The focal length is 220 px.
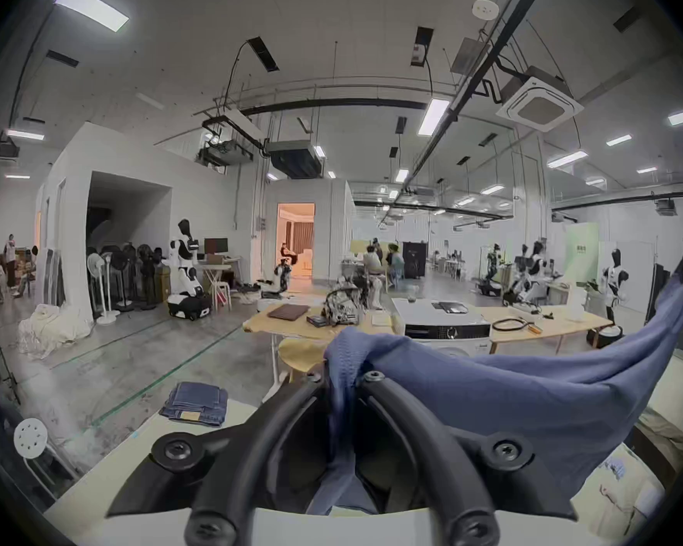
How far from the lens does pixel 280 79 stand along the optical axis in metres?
3.756

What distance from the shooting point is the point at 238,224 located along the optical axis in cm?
543.9

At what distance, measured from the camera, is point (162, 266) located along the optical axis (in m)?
3.501

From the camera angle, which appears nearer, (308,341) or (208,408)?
(208,408)

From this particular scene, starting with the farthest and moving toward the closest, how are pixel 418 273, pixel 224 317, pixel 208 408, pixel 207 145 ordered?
pixel 418 273 > pixel 207 145 > pixel 224 317 > pixel 208 408

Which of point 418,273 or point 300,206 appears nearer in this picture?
point 300,206

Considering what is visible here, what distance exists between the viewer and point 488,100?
11.502 feet

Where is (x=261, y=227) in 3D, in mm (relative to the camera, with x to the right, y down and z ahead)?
(-2283, -1298, 5932)

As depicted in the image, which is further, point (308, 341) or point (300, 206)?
point (300, 206)

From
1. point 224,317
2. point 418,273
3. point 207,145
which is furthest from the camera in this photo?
point 418,273

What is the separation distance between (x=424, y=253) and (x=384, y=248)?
183.7 cm

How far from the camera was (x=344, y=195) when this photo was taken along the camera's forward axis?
5951 millimetres

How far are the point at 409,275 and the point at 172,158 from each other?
7914 millimetres

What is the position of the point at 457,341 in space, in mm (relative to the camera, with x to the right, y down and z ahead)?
(692, 416, 1161)

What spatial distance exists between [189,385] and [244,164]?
6040 millimetres

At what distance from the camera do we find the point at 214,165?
16.192 ft

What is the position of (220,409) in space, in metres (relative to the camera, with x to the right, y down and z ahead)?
(-0.482, 0.557, 0.694)

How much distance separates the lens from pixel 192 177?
12.989ft

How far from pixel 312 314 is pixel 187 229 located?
2.709m

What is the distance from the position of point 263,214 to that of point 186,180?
2468 millimetres

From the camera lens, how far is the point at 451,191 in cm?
776.7

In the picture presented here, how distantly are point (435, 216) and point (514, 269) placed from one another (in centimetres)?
389.5

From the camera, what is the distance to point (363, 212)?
833.0cm
